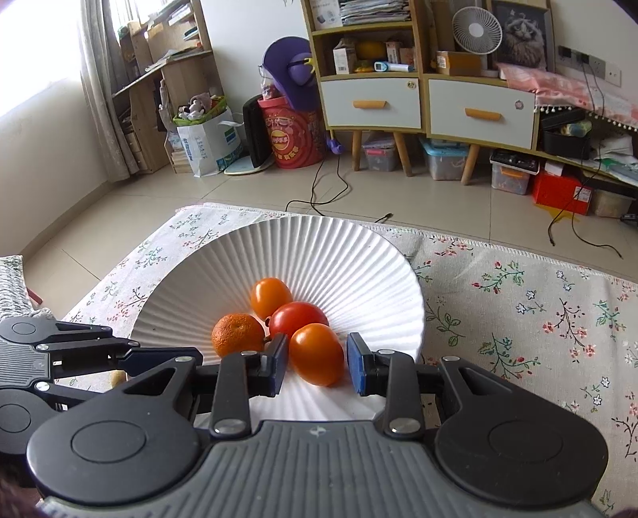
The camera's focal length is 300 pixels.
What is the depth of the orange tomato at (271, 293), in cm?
22.0
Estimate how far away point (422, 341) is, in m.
0.147
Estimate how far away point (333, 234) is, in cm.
24.4
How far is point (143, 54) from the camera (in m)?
1.512
